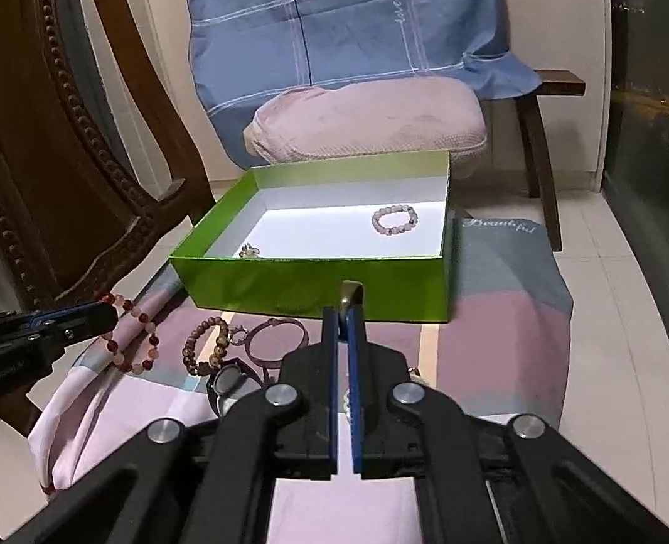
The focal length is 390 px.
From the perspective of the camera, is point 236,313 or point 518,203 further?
point 518,203

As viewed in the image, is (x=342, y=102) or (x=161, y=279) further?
(x=342, y=102)

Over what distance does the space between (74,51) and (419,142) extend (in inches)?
48.97

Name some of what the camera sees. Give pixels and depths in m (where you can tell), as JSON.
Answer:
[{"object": "green box", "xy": [312, 286], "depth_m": 0.336}, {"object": "pink cushion", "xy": [369, 114], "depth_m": 0.572}, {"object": "red bracelet", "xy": [133, 336]}, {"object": "black watch", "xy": [231, 384], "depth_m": 0.317}, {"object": "carved wooden chair", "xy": [5, 76]}, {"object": "thin bangle", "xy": [275, 343]}]

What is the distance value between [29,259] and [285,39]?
3.167 feet

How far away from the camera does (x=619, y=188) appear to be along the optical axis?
0.957 meters

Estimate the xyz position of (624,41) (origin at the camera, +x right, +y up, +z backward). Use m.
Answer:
(0.857, 0.640, -0.740)

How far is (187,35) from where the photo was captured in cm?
112.8

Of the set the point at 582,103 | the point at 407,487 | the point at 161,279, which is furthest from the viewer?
the point at 582,103

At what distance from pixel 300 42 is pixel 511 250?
91.6 centimetres

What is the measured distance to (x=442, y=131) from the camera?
47.3 centimetres

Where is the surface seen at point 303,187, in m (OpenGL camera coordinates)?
(-0.042, 0.113, -0.510)

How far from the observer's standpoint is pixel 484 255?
1.213ft

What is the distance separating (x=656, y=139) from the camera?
2.287 feet

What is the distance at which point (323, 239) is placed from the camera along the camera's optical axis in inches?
18.40

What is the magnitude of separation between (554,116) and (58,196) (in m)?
1.236

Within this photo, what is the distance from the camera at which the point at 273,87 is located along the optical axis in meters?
0.988

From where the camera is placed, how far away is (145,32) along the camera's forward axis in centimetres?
110.5
